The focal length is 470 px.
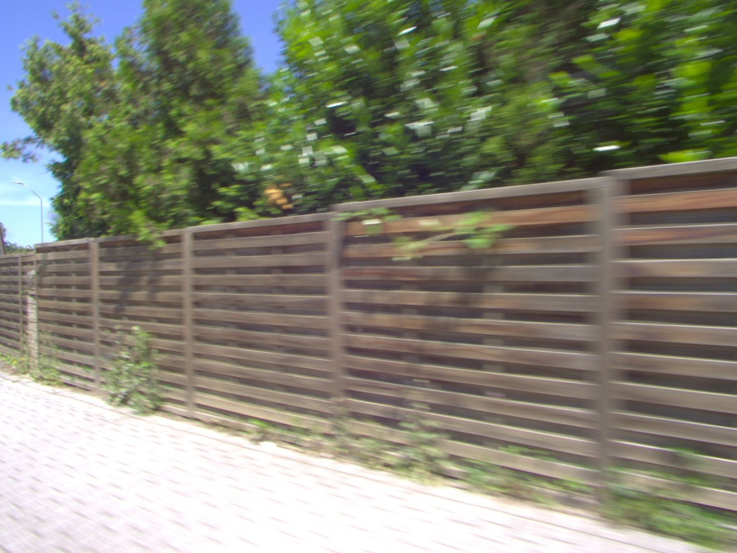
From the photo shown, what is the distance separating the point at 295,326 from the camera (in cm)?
376

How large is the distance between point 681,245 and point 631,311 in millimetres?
388

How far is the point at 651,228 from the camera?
97.9 inches

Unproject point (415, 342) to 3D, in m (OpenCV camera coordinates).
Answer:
(0.32, 0.43, 3.20)

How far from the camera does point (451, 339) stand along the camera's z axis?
310cm

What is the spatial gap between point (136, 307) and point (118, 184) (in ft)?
4.12

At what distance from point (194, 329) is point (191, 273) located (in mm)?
519

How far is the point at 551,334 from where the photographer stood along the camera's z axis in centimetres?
274

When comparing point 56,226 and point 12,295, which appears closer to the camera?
point 56,226

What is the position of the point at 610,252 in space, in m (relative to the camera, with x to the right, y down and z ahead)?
(1.28, -0.12, 2.57)

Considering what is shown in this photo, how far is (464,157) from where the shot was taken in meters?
3.95

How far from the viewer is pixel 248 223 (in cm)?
401

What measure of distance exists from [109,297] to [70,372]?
4.74 feet

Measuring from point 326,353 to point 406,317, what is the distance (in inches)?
30.1

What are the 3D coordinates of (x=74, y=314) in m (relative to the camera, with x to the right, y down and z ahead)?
(-3.76, 0.47, 5.81)

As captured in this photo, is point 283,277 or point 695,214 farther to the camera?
point 283,277

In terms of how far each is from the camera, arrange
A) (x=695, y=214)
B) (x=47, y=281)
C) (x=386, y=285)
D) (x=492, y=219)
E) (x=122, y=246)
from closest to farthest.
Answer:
(x=695, y=214), (x=492, y=219), (x=386, y=285), (x=122, y=246), (x=47, y=281)

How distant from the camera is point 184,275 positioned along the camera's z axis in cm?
449

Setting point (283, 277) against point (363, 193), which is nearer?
point (283, 277)

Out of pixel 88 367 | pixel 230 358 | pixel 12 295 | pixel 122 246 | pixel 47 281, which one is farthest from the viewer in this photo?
pixel 12 295

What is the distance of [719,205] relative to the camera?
2.35 metres

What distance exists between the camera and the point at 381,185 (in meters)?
4.35

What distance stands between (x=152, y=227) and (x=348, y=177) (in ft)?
6.87
